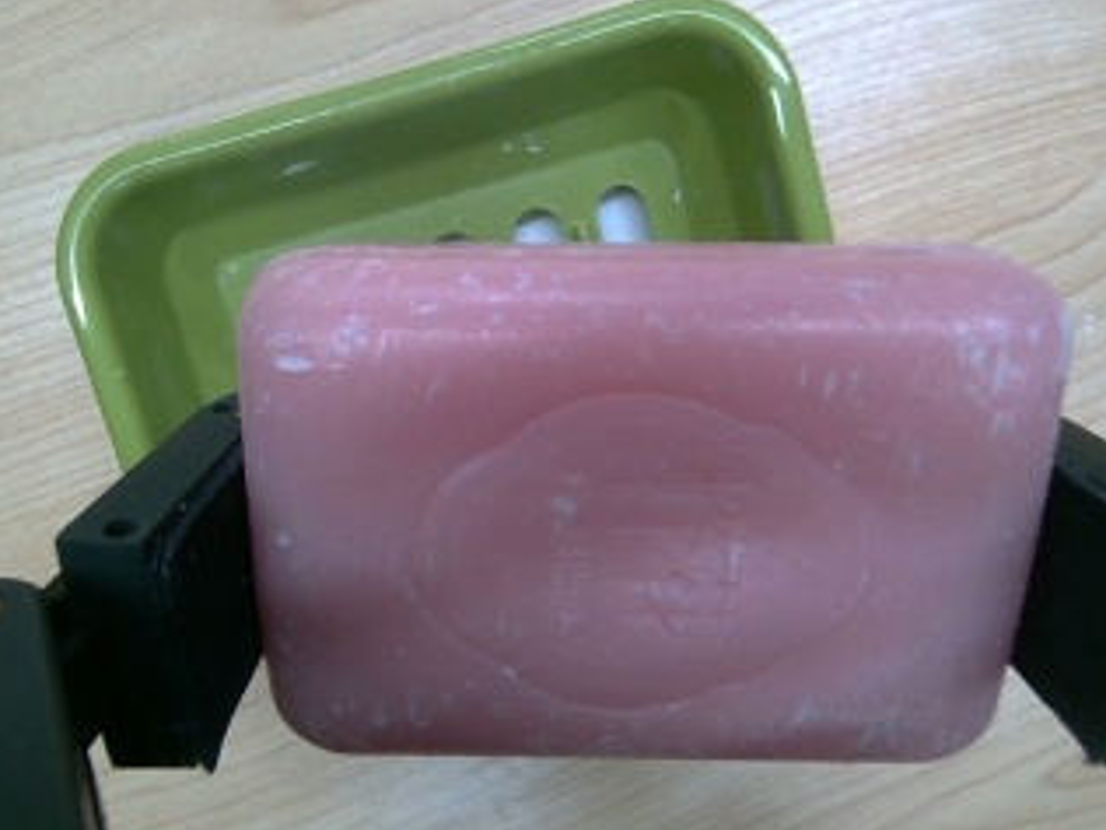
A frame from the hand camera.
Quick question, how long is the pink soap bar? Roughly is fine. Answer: Probably 72 millimetres.
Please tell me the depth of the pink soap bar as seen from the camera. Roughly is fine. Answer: The depth is 66 millimetres.
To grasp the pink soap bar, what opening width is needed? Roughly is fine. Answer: My estimate is 49 millimetres.
